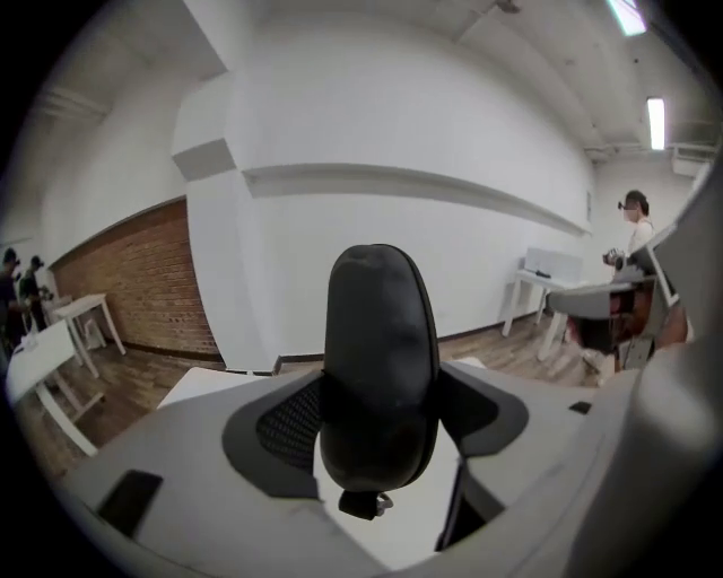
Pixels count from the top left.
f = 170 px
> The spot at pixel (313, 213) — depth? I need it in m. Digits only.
0.972
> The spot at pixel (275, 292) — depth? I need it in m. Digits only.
1.071
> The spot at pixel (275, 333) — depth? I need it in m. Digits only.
1.159
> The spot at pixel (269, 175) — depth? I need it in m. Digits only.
0.818
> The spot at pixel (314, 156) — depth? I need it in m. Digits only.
0.739
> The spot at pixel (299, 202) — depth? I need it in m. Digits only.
0.932
